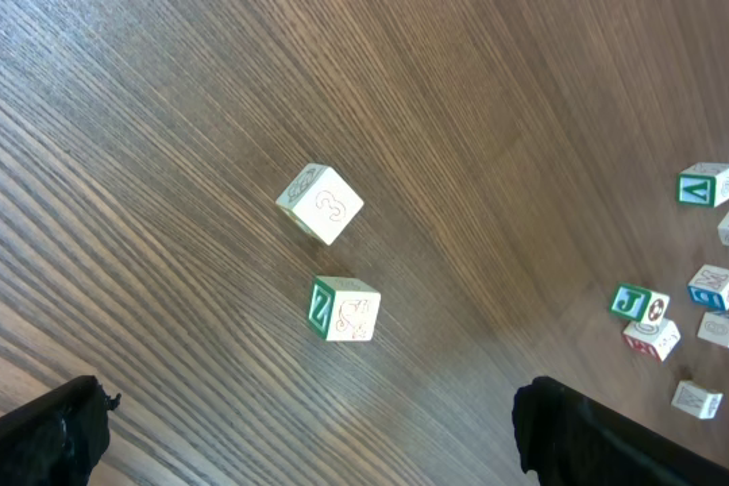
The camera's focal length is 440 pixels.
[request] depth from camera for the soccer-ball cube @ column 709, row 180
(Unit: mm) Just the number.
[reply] 374
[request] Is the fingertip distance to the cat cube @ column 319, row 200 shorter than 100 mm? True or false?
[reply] false
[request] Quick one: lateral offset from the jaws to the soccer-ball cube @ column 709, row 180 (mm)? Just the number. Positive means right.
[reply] 338
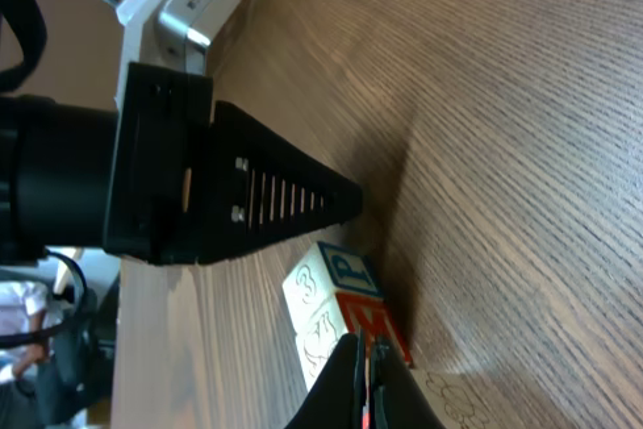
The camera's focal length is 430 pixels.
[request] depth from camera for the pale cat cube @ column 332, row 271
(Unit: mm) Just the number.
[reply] 180
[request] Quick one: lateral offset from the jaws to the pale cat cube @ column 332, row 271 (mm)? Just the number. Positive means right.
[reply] -15
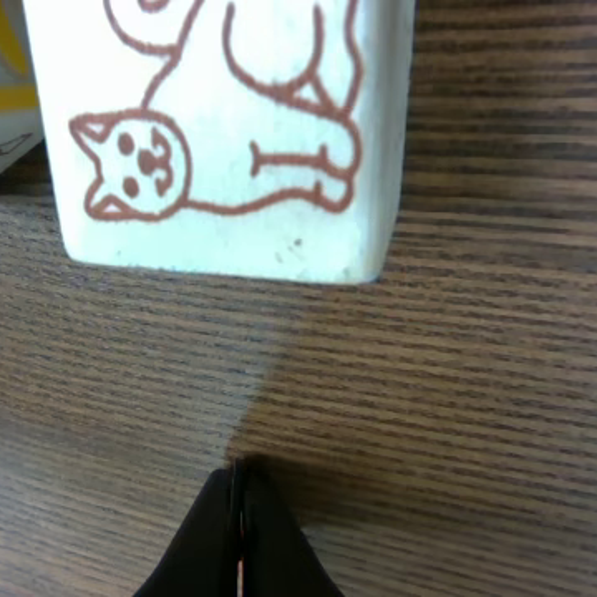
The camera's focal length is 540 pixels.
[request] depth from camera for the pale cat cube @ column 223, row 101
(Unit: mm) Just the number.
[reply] 42
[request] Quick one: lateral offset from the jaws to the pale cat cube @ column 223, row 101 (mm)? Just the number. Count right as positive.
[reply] -1
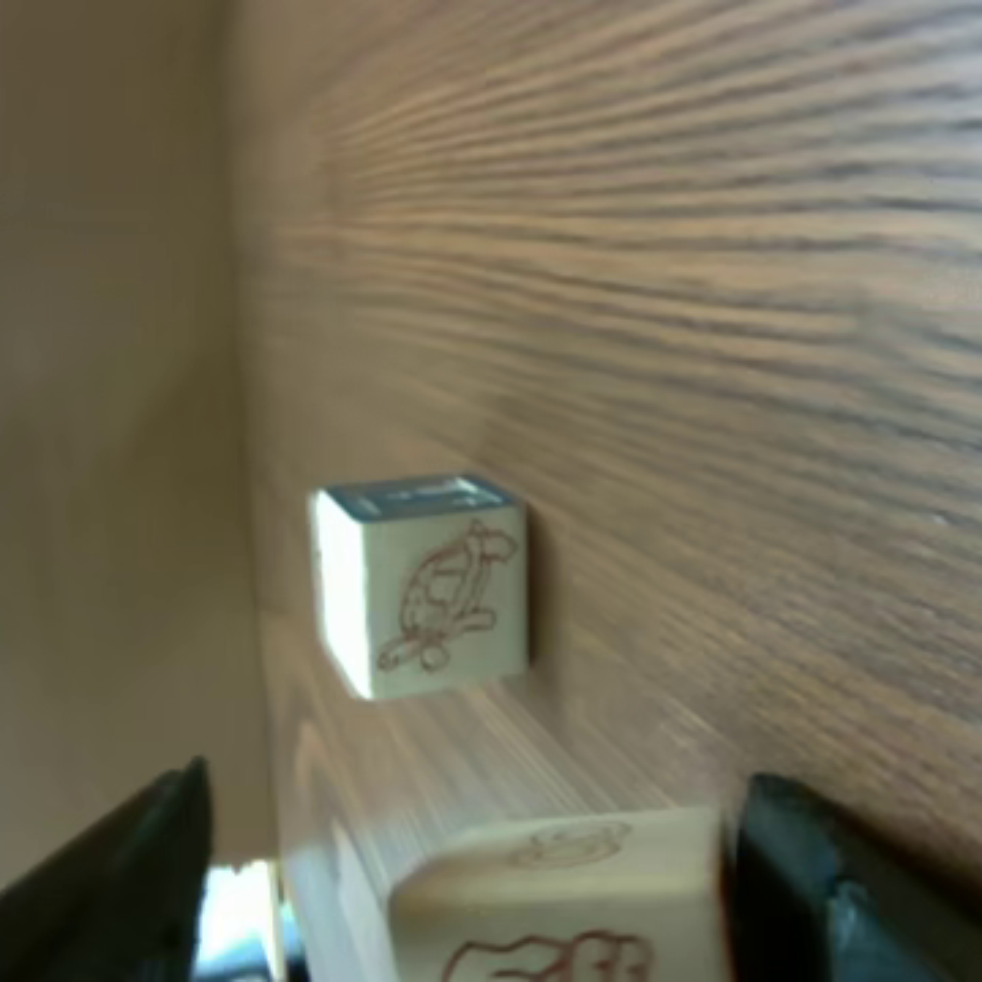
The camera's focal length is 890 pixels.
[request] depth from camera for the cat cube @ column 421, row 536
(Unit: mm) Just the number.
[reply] 138
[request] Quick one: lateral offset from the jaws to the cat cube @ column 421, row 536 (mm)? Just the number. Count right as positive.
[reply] -9
